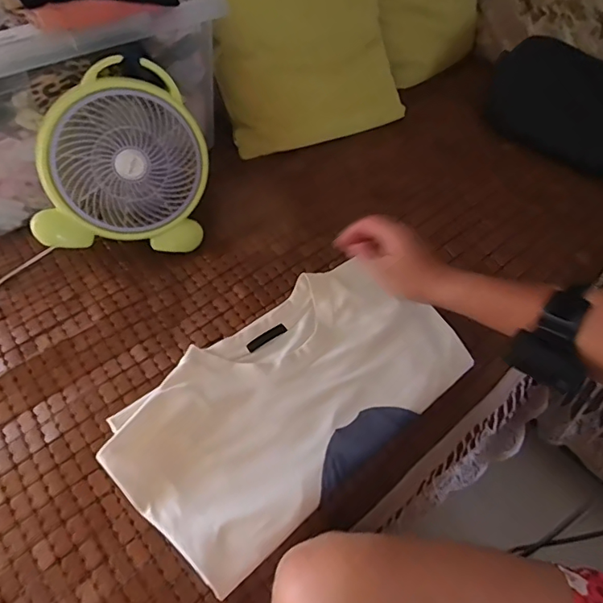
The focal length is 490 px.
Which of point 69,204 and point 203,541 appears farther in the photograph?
point 69,204

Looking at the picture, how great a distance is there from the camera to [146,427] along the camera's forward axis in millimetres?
562

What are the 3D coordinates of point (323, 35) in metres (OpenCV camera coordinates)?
(0.047, -0.565, 0.998)

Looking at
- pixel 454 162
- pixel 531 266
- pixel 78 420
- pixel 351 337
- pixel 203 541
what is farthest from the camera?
pixel 454 162

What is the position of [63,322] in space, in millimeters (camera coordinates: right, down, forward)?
(-311, 25, 664)

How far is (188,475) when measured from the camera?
21.90 inches

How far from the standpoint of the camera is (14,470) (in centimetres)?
57.0

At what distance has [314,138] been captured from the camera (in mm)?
1111

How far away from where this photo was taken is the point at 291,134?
3.617 feet

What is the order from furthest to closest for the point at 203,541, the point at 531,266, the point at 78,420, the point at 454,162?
the point at 454,162, the point at 531,266, the point at 78,420, the point at 203,541

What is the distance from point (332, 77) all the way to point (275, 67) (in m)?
0.129

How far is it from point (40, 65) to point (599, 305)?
28.75 inches

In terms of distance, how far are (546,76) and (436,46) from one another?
0.282m

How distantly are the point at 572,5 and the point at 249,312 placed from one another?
1031 millimetres

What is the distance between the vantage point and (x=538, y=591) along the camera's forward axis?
41.8cm

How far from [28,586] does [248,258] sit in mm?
458

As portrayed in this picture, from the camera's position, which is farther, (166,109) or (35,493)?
(166,109)

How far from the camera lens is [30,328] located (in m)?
0.660

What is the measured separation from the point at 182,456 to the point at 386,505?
261 mm

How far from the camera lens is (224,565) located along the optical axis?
1.658 ft

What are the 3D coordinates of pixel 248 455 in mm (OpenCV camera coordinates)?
(-59, 172, 572)

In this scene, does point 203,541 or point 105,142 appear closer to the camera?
point 203,541

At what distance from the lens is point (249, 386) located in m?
0.612
